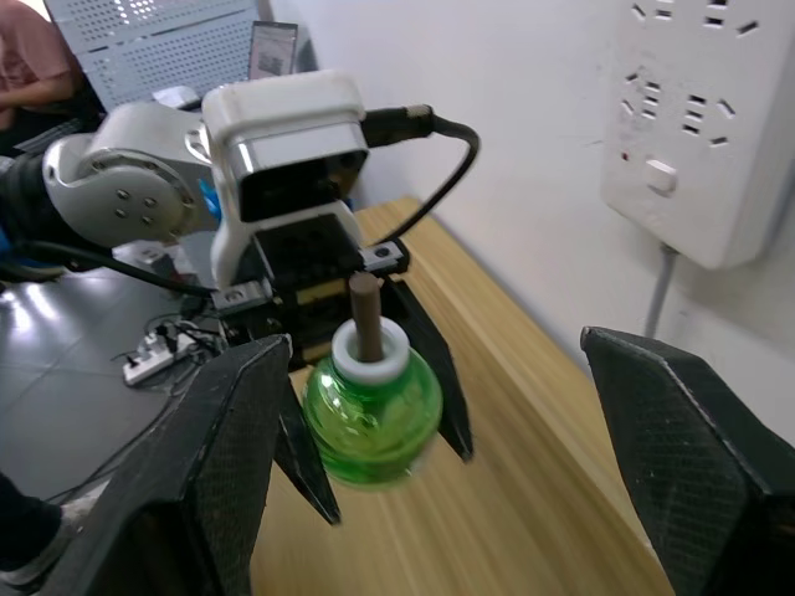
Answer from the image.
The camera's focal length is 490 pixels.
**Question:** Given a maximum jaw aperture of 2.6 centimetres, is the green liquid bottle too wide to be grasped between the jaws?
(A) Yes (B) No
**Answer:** (A) Yes

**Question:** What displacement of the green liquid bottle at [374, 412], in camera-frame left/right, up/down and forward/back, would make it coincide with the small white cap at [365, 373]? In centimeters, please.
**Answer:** left 0.2 centimetres, up 1.1 centimetres, back 0.7 centimetres

